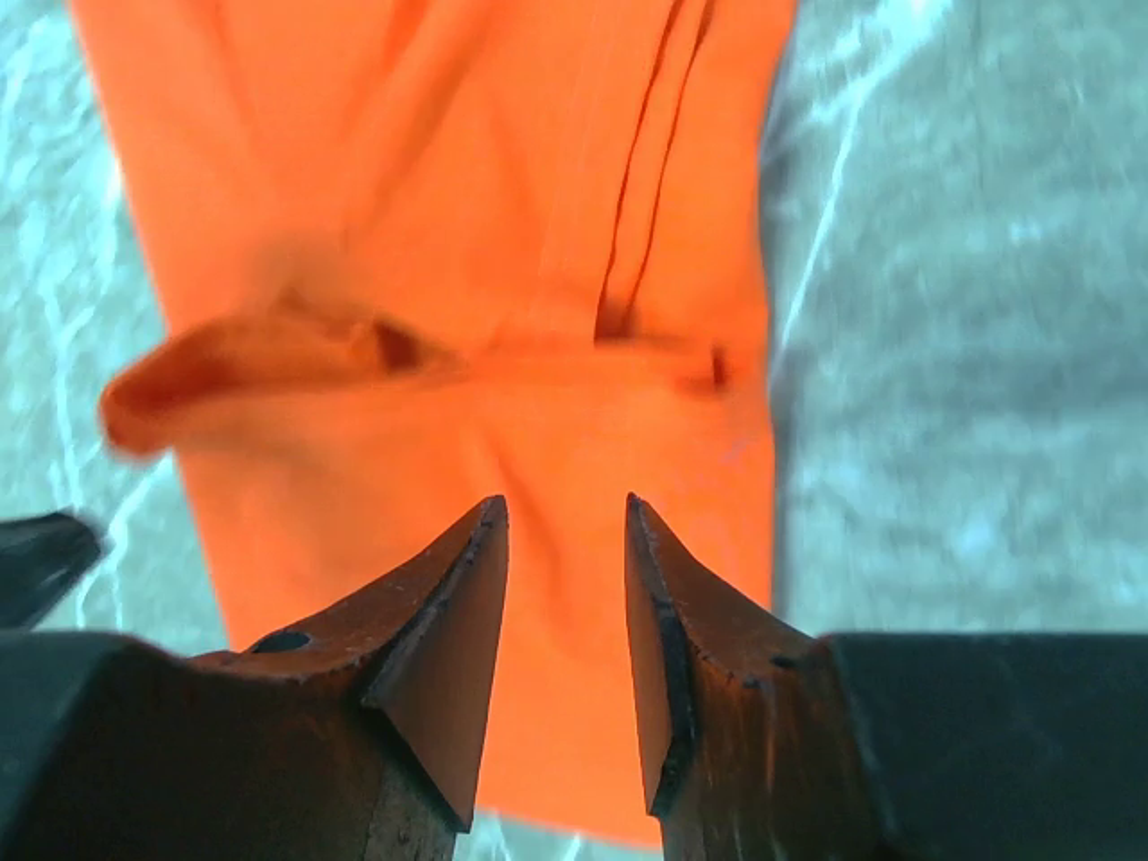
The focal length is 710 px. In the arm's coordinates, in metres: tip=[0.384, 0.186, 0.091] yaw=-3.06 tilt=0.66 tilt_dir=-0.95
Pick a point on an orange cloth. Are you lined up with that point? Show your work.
Orange cloth: at (449, 232)
Going straight down, the gripper lands at: (652, 427)
Error right in the image ≈ -0.061 m
Error up in the image ≈ 0.054 m
Image right, in the arm's axes = (cos(yaw), sin(yaw)) = (cos(-3.06), sin(-3.06)) = (-0.997, -0.082)
Image up, in the arm's axes = (-sin(yaw), cos(yaw)) = (0.082, -0.997)
Move = error right × image right + error up × image up = -0.061 × (-0.997, -0.082) + 0.054 × (0.082, -0.997) = (0.065, -0.049) m
Goal = tip + move = (0.384, 0.186) + (0.065, -0.049) = (0.449, 0.137) m
Length of the move = √(0.065² + (-0.049)²) = 0.081 m
Lined up (within 0.02 m)? 0.081 ≥ 0.02, so no
